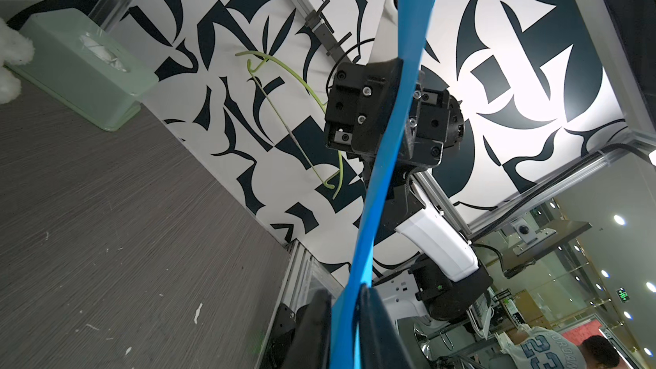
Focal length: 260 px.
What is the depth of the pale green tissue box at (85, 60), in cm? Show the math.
Actual size: about 15.3 cm
Opposite edges: (59, 100), (104, 32)
Size in pixels = sqrt((104 - 59)^2 + (100 - 32)^2) = 82 px
Depth = focal length * actual size / size in pixels = 260 * 15.3 / 82 = 48.5 cm
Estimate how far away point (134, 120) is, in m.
0.603
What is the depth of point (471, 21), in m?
0.614
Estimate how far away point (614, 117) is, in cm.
66.1
